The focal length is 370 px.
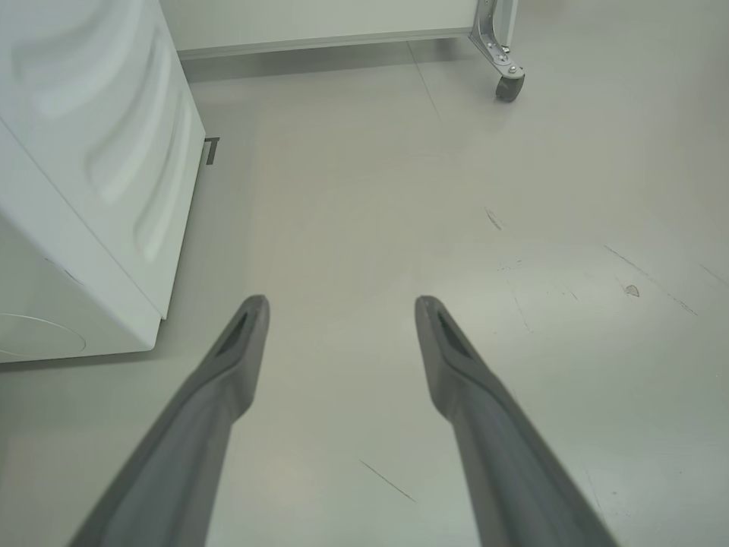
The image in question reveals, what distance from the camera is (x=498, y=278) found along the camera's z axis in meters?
0.537

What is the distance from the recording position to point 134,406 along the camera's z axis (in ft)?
1.330

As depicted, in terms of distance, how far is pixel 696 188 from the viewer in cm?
65.7

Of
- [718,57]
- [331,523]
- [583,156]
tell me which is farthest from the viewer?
[718,57]

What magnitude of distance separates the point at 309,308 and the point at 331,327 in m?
0.043

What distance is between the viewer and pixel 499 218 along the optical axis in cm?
61.1

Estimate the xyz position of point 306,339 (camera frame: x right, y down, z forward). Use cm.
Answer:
(-7.7, 8.5, 47.2)

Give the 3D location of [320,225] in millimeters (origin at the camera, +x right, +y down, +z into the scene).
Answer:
(-75, -78, 604)

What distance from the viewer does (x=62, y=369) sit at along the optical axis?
428 mm

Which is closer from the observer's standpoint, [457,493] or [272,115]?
[457,493]

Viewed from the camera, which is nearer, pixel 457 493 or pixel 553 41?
pixel 457 493

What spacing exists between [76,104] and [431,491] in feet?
1.645

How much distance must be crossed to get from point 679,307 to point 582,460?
262 millimetres

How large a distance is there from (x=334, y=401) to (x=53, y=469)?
1.059ft

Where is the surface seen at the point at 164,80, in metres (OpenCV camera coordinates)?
(-0.295, -0.284, 0.537)

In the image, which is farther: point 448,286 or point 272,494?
point 448,286

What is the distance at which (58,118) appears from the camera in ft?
0.966

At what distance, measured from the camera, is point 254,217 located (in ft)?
2.015

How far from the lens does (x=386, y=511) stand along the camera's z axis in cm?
35.3

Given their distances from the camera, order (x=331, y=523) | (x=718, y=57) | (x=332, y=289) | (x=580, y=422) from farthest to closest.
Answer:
(x=718, y=57) → (x=332, y=289) → (x=580, y=422) → (x=331, y=523)

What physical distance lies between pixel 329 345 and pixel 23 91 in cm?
37.4

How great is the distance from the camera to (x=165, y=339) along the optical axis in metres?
0.463

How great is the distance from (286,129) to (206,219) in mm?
285
